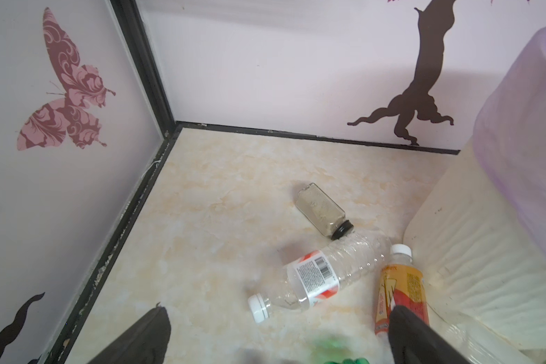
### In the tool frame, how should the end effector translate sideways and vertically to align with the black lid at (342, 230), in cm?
Right by 10.9 cm, then down by 13.8 cm

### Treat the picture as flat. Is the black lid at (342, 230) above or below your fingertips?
Above

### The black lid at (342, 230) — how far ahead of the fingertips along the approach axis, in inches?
9.8 in

